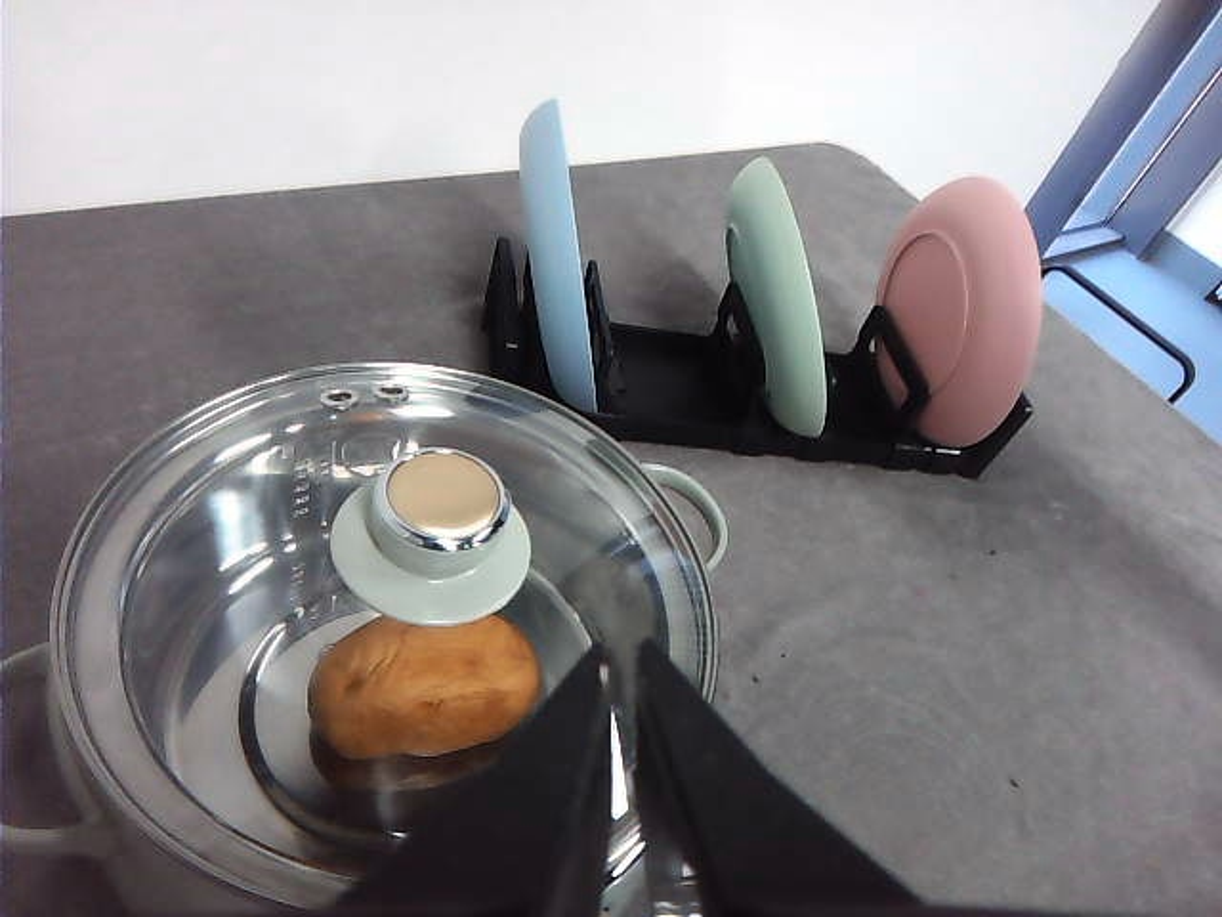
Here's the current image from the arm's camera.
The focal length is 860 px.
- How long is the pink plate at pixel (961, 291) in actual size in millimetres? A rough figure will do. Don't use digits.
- one hundred seventy-eight millimetres
